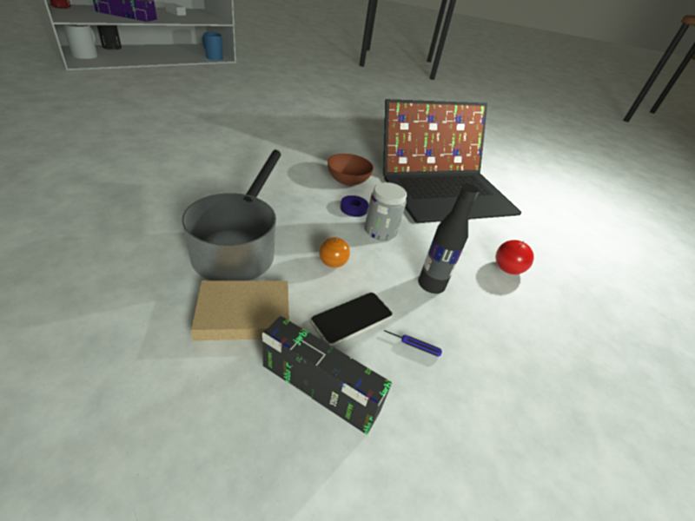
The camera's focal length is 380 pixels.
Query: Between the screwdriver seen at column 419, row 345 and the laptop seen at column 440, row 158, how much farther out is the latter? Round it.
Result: about 19 inches
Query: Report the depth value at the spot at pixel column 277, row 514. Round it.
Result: about 18 inches
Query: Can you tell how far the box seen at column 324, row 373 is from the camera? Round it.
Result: about 20 inches
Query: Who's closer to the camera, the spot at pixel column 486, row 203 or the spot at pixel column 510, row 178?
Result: the spot at pixel column 486, row 203
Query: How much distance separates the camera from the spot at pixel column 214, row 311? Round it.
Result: about 25 inches
